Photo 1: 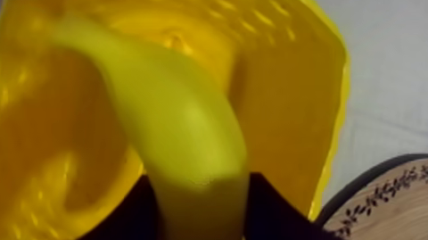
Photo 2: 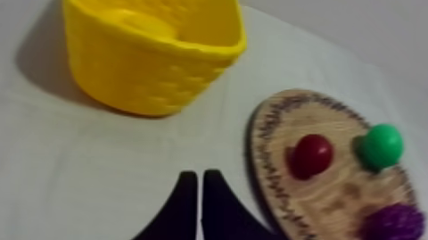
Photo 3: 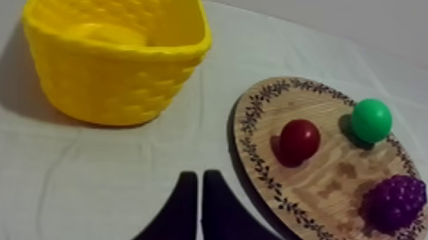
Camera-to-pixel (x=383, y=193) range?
Approx. 38.2 cm.
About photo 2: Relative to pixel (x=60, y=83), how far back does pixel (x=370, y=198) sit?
Approx. 9.1 cm.
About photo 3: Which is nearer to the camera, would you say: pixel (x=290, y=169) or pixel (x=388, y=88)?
Pixel (x=290, y=169).
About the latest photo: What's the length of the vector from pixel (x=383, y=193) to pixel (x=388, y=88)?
Approx. 40.8 cm.
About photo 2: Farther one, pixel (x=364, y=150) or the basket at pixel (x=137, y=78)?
Pixel (x=364, y=150).
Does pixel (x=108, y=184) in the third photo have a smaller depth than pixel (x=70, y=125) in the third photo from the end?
No.
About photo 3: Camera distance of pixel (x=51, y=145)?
Approx. 32.3 cm.
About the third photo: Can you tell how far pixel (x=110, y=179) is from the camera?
Approx. 32.0 cm.
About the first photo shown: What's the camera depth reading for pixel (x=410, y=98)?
Approx. 32.5 cm.
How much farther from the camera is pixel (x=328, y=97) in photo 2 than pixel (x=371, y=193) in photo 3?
14.8 cm.
